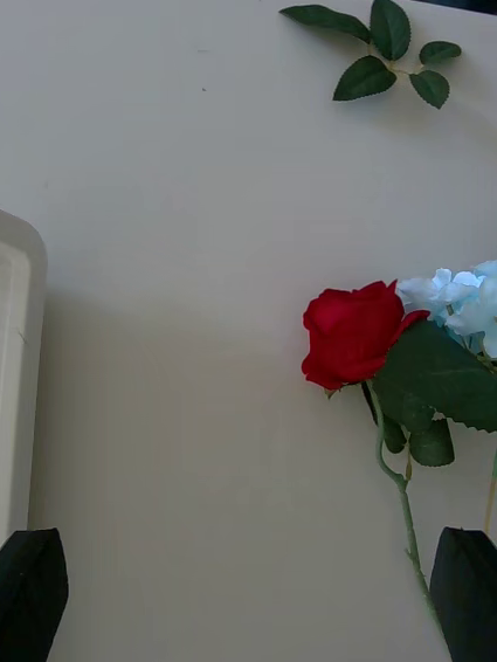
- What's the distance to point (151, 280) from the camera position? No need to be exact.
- 13 inches.
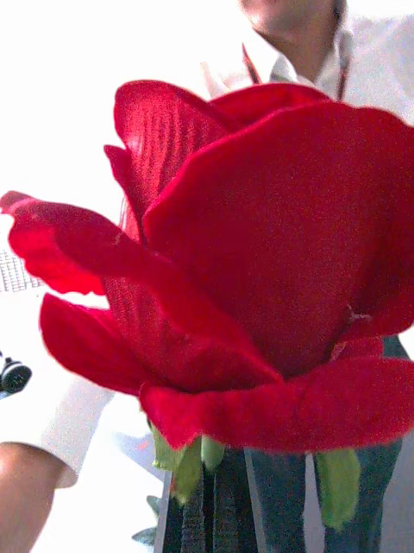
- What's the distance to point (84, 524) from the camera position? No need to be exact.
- 22 inches.
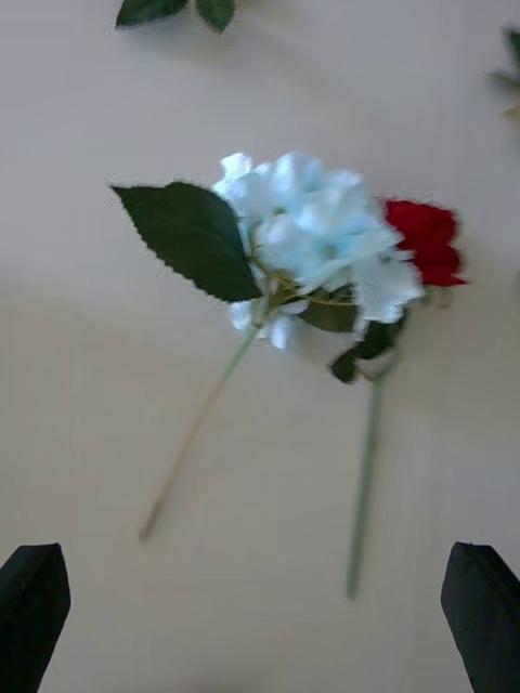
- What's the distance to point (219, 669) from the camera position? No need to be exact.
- 14 inches.
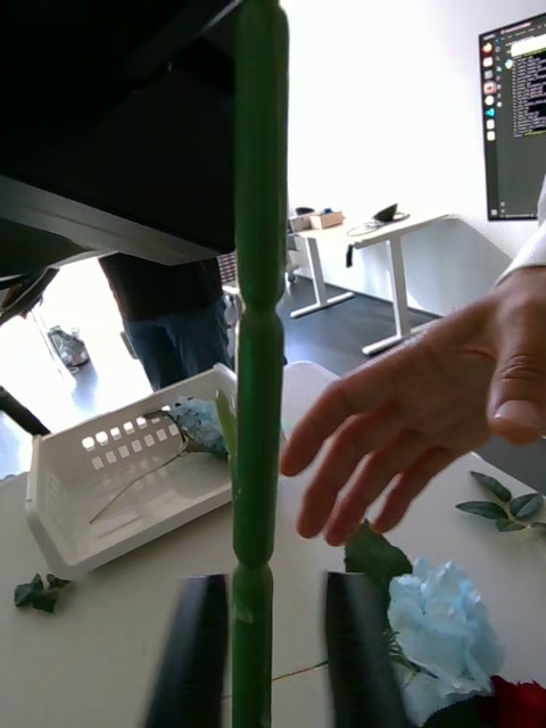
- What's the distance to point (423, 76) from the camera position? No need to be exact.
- 95 inches.
